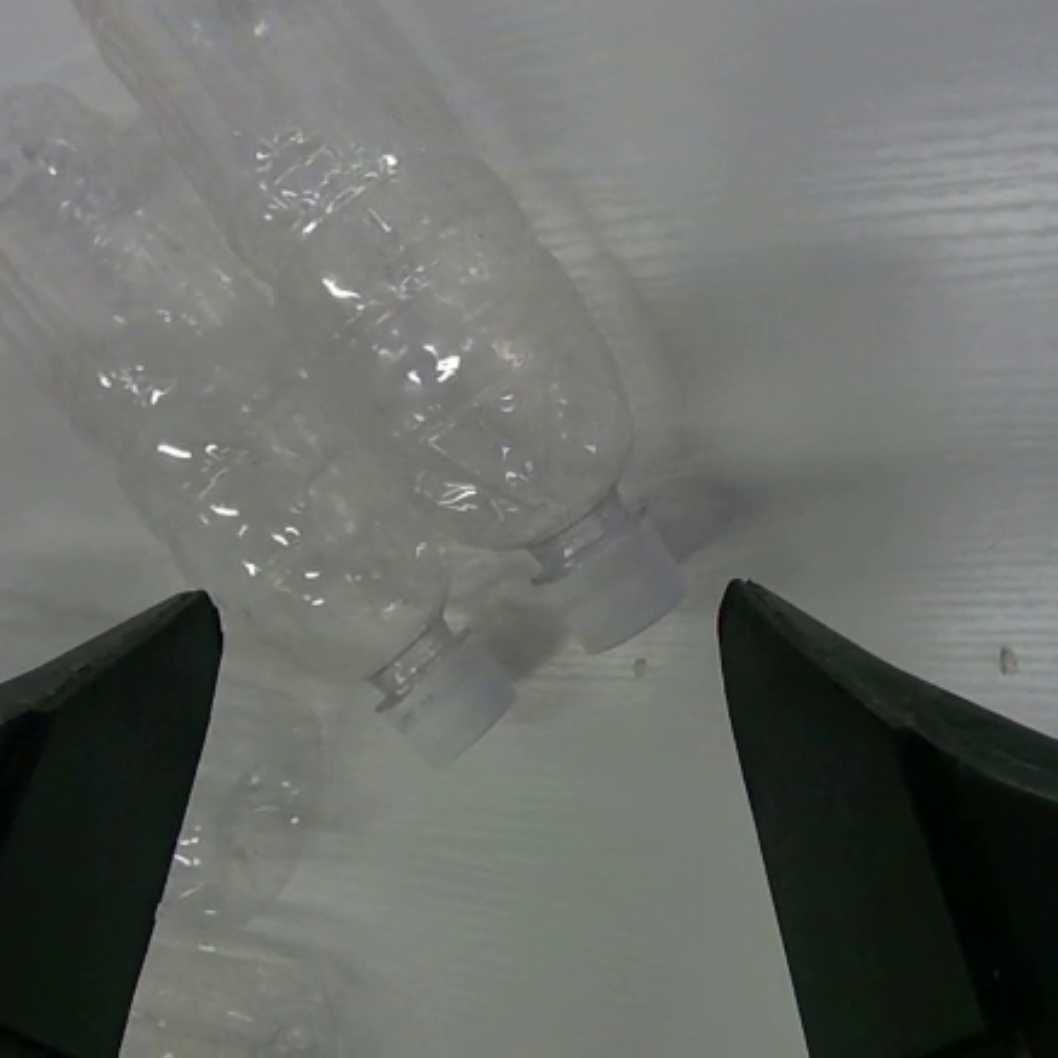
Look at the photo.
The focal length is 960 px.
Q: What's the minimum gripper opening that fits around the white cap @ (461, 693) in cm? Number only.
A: 3.0
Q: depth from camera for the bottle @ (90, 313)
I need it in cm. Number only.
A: 26.2
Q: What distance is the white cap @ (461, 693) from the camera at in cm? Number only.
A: 24.4
